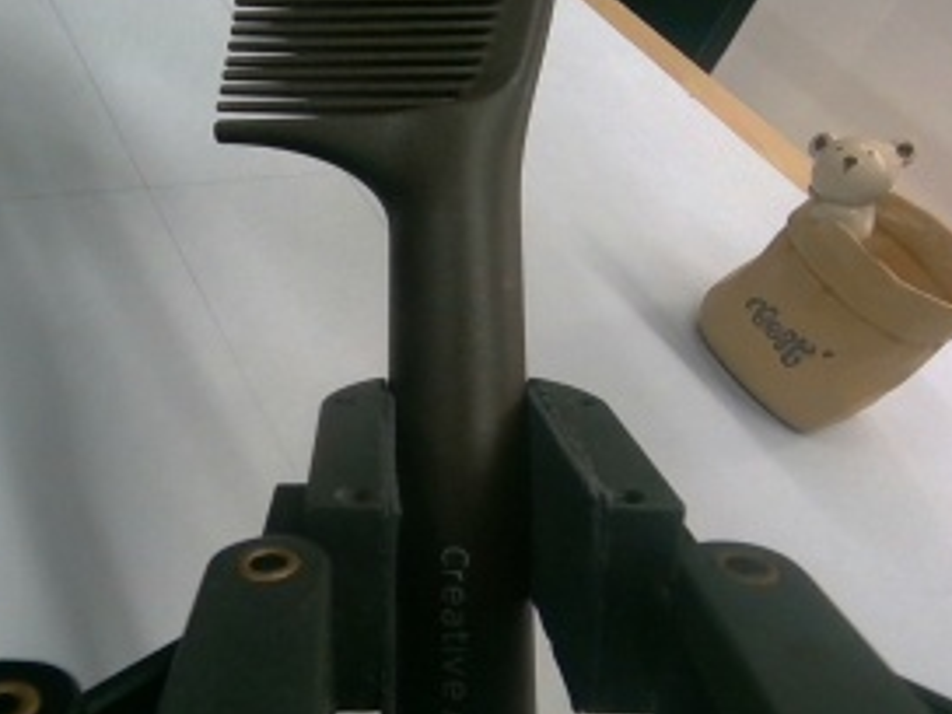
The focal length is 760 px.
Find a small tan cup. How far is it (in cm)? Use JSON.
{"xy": [827, 316], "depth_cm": 28.7}
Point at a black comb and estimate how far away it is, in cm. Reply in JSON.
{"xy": [379, 78], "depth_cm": 9.5}
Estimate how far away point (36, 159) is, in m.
0.300
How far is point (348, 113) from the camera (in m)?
0.094
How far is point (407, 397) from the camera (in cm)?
9.2
